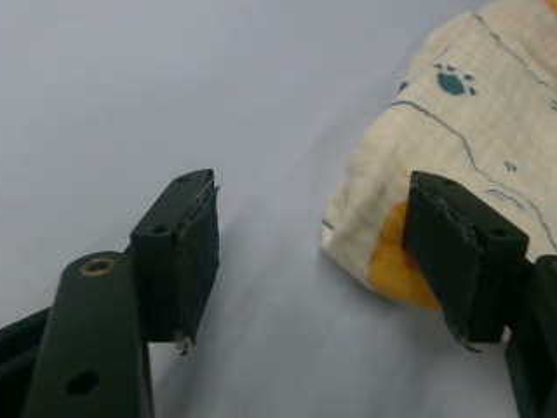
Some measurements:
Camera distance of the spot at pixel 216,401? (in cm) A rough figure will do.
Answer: 10 centimetres.
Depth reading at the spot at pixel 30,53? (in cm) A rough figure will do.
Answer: 15 centimetres.
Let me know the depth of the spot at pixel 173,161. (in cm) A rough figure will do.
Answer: 14 centimetres.
